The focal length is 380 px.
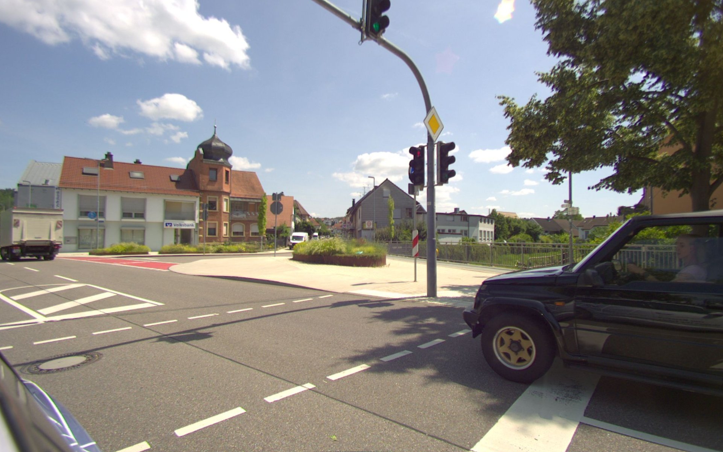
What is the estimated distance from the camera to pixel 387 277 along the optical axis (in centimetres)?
1242

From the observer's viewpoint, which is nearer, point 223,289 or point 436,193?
point 436,193

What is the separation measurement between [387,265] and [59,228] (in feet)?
65.9

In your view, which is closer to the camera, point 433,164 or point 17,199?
point 433,164

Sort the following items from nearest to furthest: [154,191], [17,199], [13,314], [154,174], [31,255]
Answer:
[13,314], [31,255], [154,191], [154,174], [17,199]

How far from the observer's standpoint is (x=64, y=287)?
1077 cm

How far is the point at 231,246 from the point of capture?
36945mm

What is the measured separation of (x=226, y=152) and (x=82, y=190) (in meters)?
14.5

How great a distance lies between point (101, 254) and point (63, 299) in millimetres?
25169

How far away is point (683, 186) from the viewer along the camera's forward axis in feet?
26.2

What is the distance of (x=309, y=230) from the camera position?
241 feet

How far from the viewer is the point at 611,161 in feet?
28.7

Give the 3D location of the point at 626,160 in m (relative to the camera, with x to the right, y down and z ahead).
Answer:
(6.11, -1.46, 8.76)

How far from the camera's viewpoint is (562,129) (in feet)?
28.9

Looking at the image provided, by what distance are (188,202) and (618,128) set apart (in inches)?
1598

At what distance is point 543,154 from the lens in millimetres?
10436

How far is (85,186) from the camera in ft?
117

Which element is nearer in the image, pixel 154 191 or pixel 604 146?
pixel 604 146

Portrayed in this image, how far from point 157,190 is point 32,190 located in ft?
86.5

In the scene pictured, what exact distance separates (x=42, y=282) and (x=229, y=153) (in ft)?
113

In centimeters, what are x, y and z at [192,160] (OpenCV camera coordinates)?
(-2039, -765, 4493)

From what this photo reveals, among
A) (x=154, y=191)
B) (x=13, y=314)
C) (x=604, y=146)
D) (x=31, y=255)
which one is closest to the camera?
(x=13, y=314)

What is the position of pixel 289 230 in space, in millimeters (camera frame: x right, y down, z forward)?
(-12025, 781, 62827)
